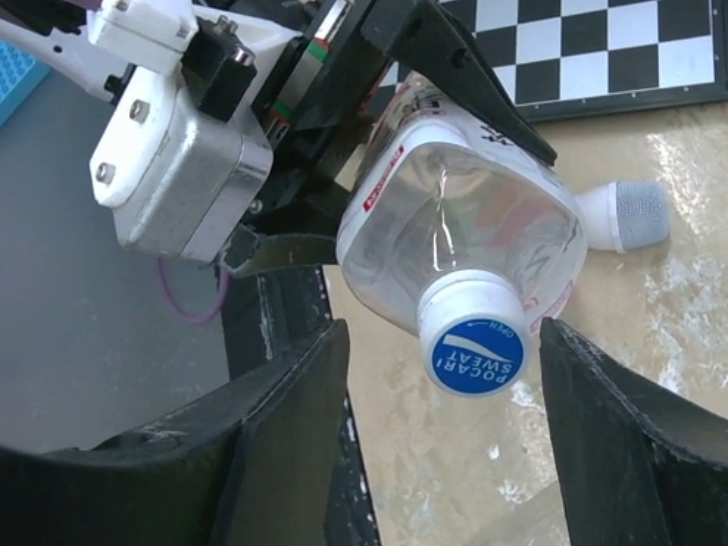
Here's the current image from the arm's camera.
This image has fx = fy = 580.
Keeping the chessboard near (597, 3) where it is, which way must the white bottle cap near (472, 320) be moved to reach it, right or left?
Right.

If the robot picked up the chessboard near (597, 3) and set it down at the white bottle cap near (472, 320), would the object move farther from the camera or closer to the camera?
Closer.

To get to the chessboard near (597, 3), does the white bottle cap near (472, 320) need to travel up or down in the frame?
Up.

